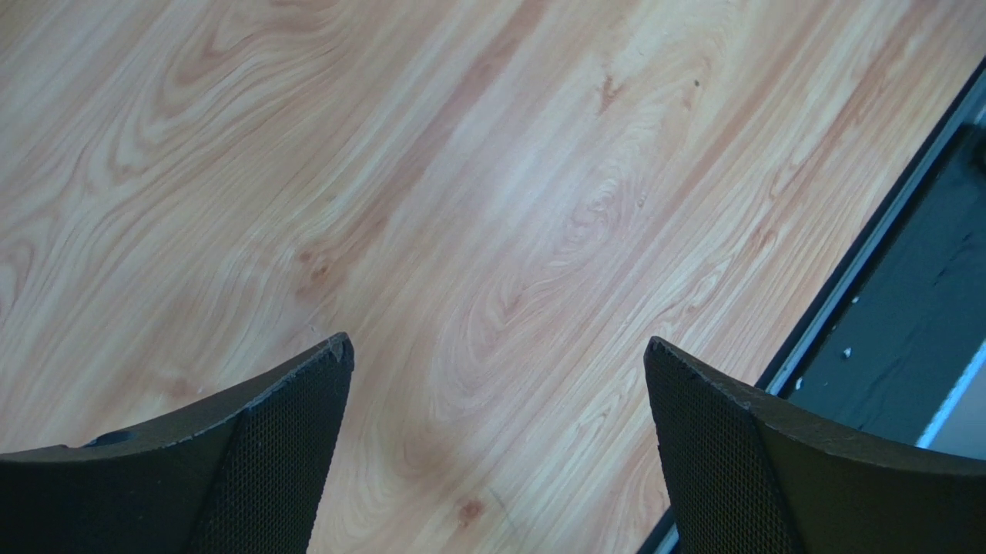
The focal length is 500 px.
**i need the depth for the black base rail at (915, 312)
Answer in meters. Leave out the unit.**
0.361

**Compared with the jaws, is the black base rail at (915, 312) on the left or the right?**
right

